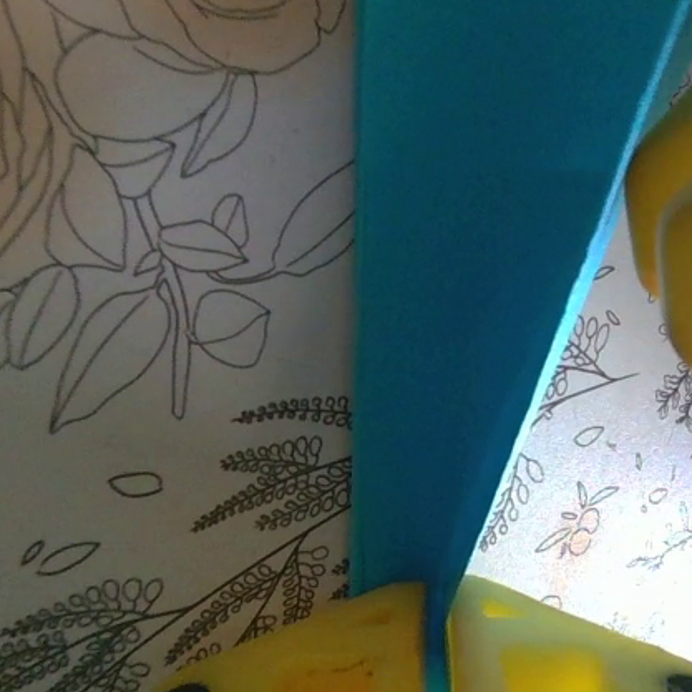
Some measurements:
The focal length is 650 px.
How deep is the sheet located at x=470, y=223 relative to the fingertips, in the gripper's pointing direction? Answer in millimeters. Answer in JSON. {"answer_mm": 11}
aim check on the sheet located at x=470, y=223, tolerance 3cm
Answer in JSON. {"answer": false}
